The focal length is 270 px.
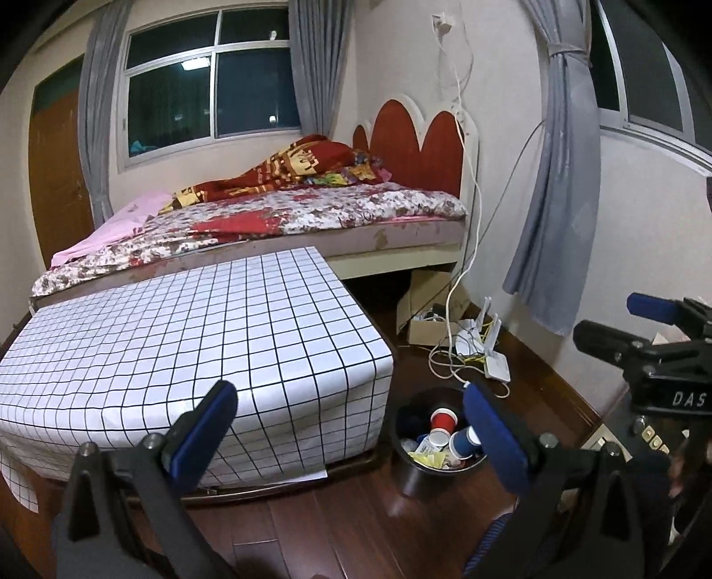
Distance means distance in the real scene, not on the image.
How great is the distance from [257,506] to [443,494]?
1.581 ft

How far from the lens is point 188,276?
68.2 cm

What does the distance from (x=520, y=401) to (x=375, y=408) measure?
0.691 metres

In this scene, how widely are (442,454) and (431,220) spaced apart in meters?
0.853

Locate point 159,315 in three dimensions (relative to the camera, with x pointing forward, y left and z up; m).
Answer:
(0.517, 0.432, -0.026)

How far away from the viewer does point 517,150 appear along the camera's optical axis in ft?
2.510

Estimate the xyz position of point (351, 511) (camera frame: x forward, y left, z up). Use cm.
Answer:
(53.3, -1.0, -51.3)

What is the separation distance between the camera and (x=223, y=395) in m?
0.097

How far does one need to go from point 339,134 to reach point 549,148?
1908mm

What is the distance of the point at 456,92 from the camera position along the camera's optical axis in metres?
0.932

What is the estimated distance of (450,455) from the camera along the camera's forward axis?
52.6cm

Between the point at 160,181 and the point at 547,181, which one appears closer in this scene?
the point at 547,181

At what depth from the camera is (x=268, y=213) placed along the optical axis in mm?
908

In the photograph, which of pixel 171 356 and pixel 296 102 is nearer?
pixel 171 356

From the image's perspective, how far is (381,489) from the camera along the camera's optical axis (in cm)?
58.5

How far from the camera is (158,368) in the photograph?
0.375 metres

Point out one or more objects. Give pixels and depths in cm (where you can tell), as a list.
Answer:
- white checked cloth (187,338): 44.7 cm
- bed (285,214): 88.0 cm
- black round trash bin (411,472)

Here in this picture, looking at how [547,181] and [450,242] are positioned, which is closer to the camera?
[547,181]
